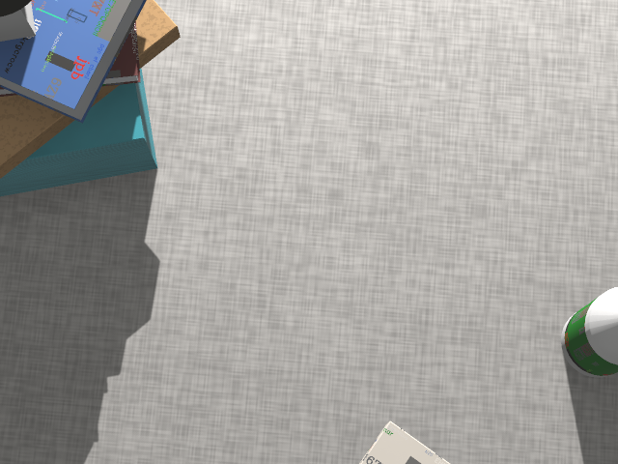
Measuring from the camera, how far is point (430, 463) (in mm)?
937

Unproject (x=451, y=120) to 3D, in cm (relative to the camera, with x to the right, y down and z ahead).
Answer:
(13.0, -10.2, 106.7)

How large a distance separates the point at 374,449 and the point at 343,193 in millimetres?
238

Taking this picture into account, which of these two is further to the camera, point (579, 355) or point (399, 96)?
point (399, 96)

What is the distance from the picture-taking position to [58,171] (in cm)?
101.1

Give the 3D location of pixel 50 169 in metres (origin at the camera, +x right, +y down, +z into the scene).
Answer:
(-0.222, -0.054, 1.002)

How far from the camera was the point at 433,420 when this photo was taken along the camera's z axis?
100.5cm

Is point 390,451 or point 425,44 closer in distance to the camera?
point 390,451

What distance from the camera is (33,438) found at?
1.002 m

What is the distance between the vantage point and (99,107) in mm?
974

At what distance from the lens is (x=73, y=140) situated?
967 mm

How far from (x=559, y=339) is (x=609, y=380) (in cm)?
5.5

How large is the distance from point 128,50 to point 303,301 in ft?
0.871

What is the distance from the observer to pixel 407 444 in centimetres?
94.0

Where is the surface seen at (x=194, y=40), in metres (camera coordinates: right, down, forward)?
(-0.106, -0.178, 1.084)

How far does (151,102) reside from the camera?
1.070 m

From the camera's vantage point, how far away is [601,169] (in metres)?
1.056

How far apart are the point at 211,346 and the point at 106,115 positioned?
0.720ft

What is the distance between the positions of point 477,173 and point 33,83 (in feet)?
1.319

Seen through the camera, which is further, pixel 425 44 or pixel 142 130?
pixel 425 44

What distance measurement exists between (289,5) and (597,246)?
360mm
